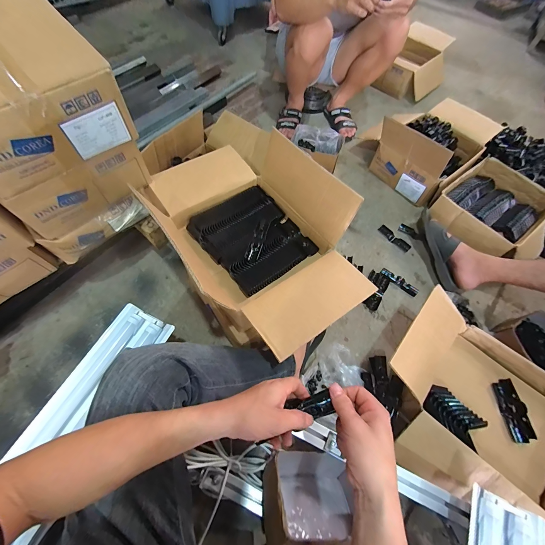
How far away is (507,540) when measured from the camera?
449 mm

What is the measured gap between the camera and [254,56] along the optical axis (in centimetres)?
156.7

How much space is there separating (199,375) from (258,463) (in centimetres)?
34.5

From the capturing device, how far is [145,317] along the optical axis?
606 mm

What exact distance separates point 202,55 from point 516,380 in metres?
2.003

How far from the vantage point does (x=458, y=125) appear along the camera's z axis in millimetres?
1132

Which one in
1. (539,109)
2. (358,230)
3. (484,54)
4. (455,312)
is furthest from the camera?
(484,54)

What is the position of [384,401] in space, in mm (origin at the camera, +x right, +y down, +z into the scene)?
(293, 337, 700)

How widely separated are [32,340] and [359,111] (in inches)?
64.13

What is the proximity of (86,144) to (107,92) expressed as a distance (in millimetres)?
104

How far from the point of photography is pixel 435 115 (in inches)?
45.87

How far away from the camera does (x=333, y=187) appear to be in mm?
574

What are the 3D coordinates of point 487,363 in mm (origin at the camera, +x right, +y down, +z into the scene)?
(571, 242, 712)

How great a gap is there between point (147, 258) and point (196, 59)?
127.8cm

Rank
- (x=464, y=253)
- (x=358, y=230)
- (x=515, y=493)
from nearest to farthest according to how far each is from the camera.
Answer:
1. (x=515, y=493)
2. (x=464, y=253)
3. (x=358, y=230)

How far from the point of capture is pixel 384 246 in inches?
38.81

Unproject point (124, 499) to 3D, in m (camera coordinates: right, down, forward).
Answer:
(-0.190, 0.292, 0.345)

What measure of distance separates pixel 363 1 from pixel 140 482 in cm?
110.6

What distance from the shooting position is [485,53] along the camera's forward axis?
5.824 feet

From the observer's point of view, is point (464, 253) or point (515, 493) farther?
point (464, 253)

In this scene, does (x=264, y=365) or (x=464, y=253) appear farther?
(x=464, y=253)

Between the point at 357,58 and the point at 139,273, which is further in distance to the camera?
the point at 357,58

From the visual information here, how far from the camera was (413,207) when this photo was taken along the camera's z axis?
1.074 m
